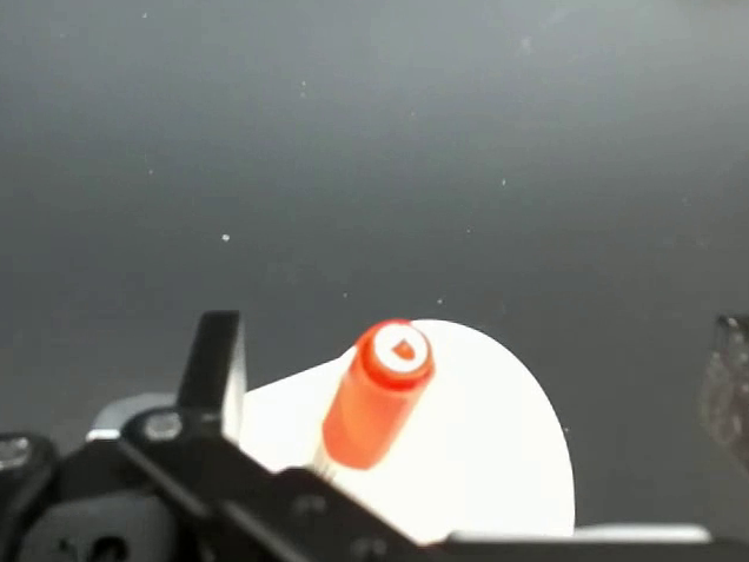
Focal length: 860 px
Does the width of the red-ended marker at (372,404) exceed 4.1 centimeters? No.
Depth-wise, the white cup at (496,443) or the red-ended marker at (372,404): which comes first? The red-ended marker.
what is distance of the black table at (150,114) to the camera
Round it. 31 centimeters.
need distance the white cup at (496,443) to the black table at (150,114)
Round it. 17 centimeters.
